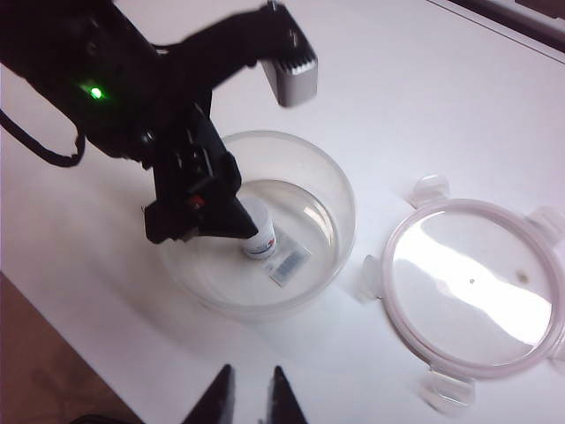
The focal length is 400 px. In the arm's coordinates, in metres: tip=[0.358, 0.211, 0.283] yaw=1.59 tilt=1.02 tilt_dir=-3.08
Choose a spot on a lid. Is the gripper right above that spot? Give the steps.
Lid: pixel (476, 286)
Spot straight below the gripper: (298, 401)
Offset right in the image ≈ 0.152 m
Offset up in the image ≈ 0.093 m
Image right, in the arm's axes = (cos(yaw), sin(yaw)) = (cos(1.59), sin(1.59)) = (-0.019, 1.000)
Image up, in the arm's axes = (-sin(yaw), cos(yaw)) = (-1.000, -0.019)
Move = offset right × image right + offset up × image up = 0.152 × (-0.019, 1.000) + 0.093 × (-1.000, -0.019) = (-0.096, 0.150) m
Goal = tip + move = (0.358, 0.211) + (-0.096, 0.150) = (0.262, 0.361) m
Length of the move = √((-0.096)² + 0.150²) = 0.178 m
Lined up (within 0.02 m)? 0.178 ≥ 0.02, so no
